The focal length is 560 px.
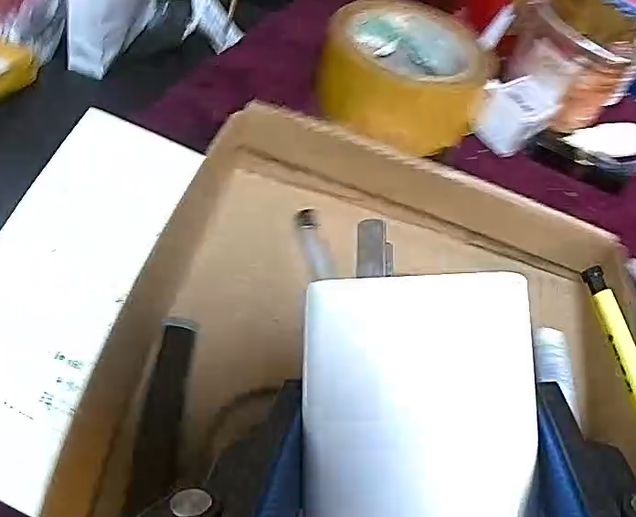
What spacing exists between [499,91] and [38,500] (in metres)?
0.34

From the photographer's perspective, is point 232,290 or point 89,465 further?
point 232,290

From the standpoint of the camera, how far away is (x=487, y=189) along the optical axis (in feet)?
0.84

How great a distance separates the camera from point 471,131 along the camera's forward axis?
1.173ft

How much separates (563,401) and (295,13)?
0.38m

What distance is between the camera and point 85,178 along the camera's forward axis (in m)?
0.25

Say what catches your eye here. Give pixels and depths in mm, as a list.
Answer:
- white block [417,409]: 101 mm

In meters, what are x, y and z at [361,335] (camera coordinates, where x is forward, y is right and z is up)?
(0.108, 0.008, -0.015)

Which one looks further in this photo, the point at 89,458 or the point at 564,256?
the point at 564,256

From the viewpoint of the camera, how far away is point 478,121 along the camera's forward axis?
353 millimetres

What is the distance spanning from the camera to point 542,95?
1.145 ft

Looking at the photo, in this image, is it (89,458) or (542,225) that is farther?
(542,225)

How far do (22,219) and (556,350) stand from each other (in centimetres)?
25.1

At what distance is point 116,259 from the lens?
0.24 metres

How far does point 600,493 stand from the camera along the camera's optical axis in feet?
0.24

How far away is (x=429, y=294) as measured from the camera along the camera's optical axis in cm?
10.8

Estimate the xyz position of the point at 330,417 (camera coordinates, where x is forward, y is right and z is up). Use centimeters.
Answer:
(10.4, 0.2, -3.0)

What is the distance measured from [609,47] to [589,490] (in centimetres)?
33.3
